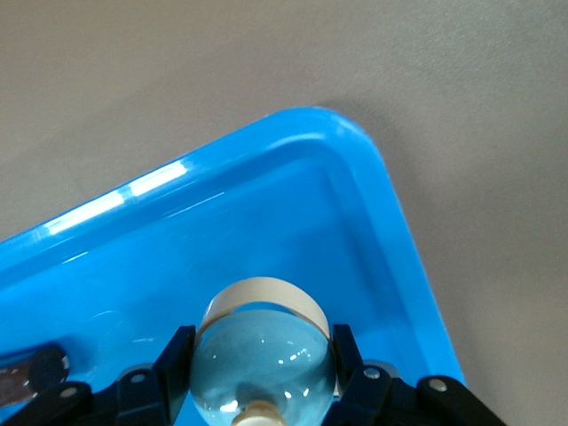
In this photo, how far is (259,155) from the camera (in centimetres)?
15.6

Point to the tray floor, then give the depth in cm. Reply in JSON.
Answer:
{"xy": [293, 213], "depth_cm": 18.6}

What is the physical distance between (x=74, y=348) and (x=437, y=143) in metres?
0.255

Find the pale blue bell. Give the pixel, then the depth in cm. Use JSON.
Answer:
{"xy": [263, 364], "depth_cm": 11.2}

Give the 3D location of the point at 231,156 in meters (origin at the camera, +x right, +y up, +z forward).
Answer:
(-0.024, 0.026, 0.153)

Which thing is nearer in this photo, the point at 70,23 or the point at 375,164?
the point at 375,164

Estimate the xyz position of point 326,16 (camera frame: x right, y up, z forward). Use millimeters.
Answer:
(19, 96, 165)

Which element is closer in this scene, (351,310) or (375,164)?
(375,164)

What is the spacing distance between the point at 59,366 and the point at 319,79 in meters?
0.234

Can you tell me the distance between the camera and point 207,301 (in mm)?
206

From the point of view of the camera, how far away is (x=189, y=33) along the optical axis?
17.4 centimetres

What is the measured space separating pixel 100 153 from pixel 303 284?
138 millimetres

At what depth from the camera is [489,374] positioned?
0.201 meters

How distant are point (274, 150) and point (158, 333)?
141mm

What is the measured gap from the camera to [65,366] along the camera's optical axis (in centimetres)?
21.9

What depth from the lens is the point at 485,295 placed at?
19.0 cm

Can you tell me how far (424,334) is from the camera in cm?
16.6

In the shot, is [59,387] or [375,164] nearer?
[59,387]

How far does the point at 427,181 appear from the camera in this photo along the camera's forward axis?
7.02 inches
